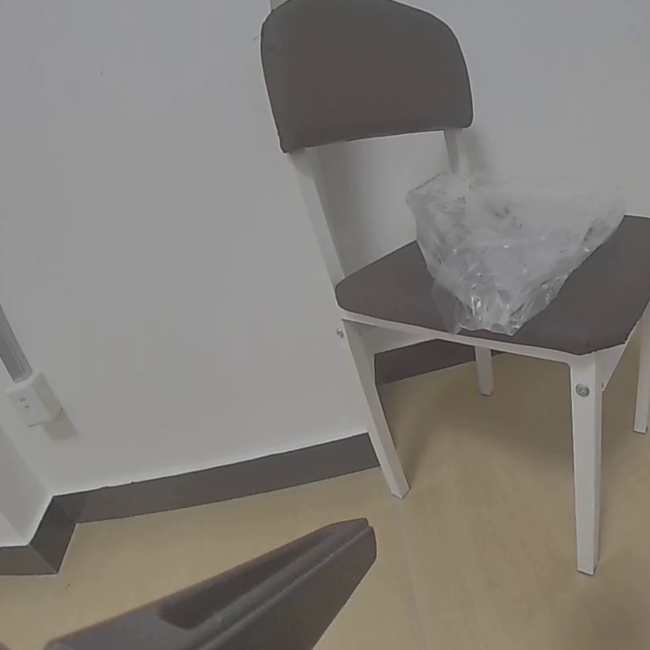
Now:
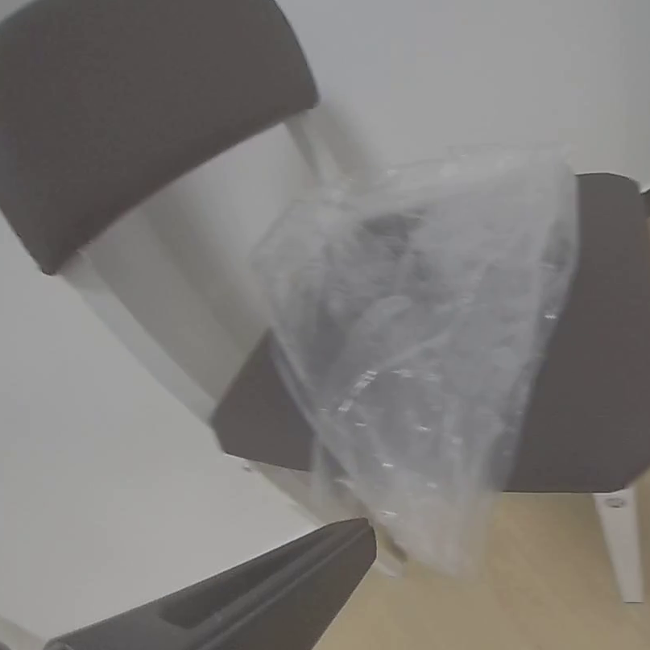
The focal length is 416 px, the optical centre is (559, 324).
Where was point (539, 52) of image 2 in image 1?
[642, 133]
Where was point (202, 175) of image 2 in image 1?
[371, 148]
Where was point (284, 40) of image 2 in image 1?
[461, 74]
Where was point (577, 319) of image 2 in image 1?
[594, 277]
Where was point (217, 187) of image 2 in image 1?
[378, 160]
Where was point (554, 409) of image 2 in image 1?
[560, 306]
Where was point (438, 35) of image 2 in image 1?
[567, 102]
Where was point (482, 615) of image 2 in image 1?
[455, 543]
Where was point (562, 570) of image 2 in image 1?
[536, 530]
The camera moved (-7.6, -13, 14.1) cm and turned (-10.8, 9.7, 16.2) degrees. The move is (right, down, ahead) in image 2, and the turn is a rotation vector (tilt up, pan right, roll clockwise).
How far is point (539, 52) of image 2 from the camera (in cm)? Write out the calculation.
In image 1: (642, 133)
Lens distortion: too large to triangulate
Depth by eye ≈ 76.2 cm
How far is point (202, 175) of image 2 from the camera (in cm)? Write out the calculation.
In image 1: (371, 148)
Lens distortion: too large to triangulate
Depth by eye ≈ 48.0 cm
